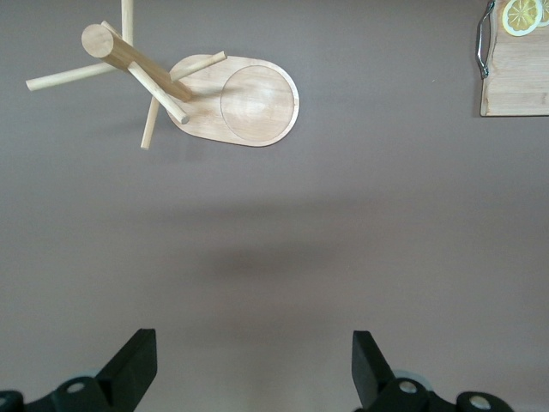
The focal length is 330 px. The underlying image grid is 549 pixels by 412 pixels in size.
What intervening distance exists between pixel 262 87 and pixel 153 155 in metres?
0.212

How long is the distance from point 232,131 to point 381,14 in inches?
11.92

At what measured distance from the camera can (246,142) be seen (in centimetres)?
55.0

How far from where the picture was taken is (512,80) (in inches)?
21.14

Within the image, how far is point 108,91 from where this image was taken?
532 mm

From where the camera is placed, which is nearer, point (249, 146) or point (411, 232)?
point (249, 146)

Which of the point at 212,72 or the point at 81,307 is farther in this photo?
the point at 81,307

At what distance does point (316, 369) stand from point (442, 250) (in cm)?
33.2

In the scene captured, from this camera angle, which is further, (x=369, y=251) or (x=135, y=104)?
(x=369, y=251)

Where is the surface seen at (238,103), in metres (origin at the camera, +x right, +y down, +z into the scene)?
(-0.062, -0.172, 0.537)

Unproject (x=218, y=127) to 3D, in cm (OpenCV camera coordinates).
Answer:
(-9.6, -13.4, 54.4)

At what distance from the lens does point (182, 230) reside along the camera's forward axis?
582 millimetres

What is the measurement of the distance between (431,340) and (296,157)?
44.5 cm

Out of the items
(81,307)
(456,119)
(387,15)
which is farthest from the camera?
(81,307)

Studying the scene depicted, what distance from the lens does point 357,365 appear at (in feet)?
0.463

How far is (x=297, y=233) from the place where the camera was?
1.940 feet

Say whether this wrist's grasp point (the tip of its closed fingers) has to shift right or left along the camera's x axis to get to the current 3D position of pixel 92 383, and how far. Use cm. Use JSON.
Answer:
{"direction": "left", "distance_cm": 4.9}

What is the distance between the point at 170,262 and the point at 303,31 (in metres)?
0.448

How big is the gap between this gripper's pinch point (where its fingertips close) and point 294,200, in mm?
424

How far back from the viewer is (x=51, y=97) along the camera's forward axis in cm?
53.0

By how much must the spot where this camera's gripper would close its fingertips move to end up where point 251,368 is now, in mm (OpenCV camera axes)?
(-39, 246, 478)

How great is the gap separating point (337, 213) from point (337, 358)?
0.289m

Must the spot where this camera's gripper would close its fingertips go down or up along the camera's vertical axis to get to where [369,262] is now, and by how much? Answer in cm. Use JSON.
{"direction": "down", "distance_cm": 3.4}

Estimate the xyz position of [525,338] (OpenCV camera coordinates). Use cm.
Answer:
(49.2, 25.5, 65.3)

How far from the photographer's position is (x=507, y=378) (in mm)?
670

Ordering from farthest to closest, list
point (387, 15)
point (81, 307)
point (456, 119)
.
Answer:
1. point (81, 307)
2. point (456, 119)
3. point (387, 15)

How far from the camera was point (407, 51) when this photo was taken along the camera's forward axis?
0.538m
